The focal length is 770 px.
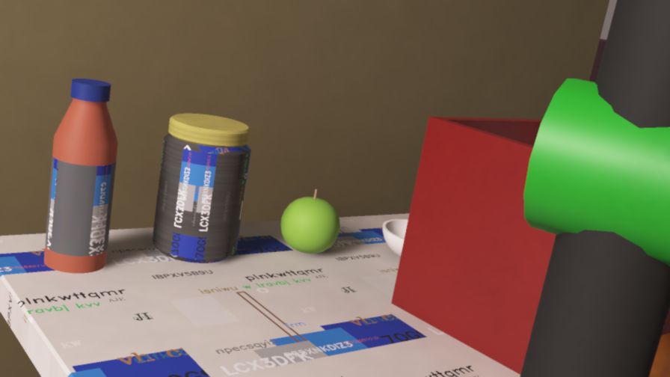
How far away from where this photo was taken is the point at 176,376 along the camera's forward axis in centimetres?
49.8

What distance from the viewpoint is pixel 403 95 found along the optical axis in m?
1.160

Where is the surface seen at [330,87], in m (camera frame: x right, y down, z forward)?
(-0.006, -0.141, 1.074)

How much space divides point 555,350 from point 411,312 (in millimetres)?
307

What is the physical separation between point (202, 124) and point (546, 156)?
0.401 metres

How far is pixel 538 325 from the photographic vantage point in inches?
14.80

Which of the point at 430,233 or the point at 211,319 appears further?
the point at 430,233

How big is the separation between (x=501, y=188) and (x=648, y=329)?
0.824 ft

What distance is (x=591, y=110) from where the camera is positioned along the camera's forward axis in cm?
33.9

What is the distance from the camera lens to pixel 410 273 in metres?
0.663

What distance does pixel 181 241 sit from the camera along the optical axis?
0.683 meters

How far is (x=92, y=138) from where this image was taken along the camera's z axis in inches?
23.77

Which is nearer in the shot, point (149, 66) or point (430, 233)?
point (430, 233)

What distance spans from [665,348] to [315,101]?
64.4cm

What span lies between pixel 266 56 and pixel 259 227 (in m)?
0.274

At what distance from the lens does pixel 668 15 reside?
318 millimetres

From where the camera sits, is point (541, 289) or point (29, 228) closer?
point (541, 289)

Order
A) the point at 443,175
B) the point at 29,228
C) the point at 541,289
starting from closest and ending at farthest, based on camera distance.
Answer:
the point at 541,289 → the point at 443,175 → the point at 29,228

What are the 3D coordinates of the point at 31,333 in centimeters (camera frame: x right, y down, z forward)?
(-21.3, 10.2, 53.8)

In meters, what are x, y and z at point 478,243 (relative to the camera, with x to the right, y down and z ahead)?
(0.115, 0.044, 0.609)

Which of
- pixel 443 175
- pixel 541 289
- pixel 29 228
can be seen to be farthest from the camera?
pixel 29 228

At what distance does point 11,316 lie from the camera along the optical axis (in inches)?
22.73

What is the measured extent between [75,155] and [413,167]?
69.9 cm
